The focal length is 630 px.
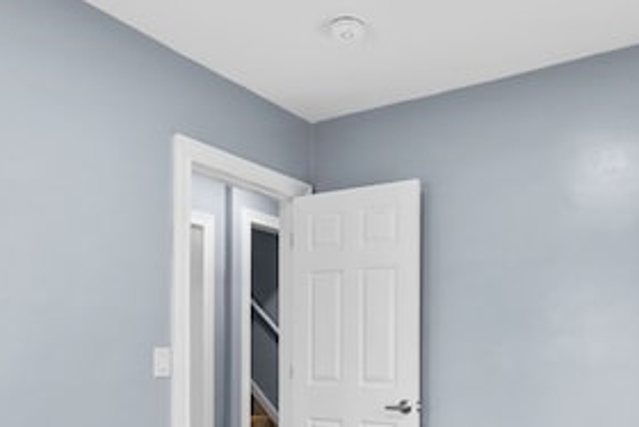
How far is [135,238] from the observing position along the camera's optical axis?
8.96ft

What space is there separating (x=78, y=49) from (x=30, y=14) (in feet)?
0.64

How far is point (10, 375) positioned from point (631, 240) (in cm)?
246

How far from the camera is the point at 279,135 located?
142 inches

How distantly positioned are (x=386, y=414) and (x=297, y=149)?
1.58 m

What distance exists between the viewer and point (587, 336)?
8.65ft

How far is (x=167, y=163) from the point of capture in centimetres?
292

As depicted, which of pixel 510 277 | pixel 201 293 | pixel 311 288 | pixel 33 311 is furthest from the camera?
pixel 201 293

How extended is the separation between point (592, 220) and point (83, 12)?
7.35 feet

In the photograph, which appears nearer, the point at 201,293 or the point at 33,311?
the point at 33,311

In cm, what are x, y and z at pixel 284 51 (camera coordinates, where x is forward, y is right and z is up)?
(302, -14, 69)

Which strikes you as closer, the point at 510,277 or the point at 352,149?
the point at 510,277

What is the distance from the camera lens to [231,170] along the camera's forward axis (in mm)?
3229

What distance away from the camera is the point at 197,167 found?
3.14 metres

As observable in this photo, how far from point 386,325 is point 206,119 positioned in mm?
1311

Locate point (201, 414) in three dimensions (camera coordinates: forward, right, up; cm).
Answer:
(422, -78, -137)

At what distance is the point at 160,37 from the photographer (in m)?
2.96

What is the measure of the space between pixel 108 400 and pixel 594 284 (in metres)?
2.09

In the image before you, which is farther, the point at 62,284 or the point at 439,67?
the point at 439,67

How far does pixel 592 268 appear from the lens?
268 centimetres

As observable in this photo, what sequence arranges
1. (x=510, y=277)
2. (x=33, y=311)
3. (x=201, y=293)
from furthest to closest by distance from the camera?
(x=201, y=293), (x=510, y=277), (x=33, y=311)

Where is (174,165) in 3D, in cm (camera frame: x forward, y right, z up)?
(293, -61, 18)

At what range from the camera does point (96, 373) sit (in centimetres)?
249
